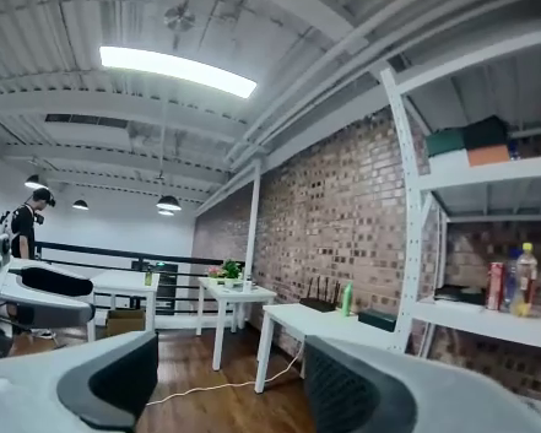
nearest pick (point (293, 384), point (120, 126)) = point (293, 384)
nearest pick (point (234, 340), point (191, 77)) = point (191, 77)
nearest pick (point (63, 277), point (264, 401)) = point (63, 277)
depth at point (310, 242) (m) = 1.82
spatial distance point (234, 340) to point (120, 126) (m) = 3.24
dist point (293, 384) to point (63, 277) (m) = 1.84
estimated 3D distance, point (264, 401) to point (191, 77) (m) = 2.49
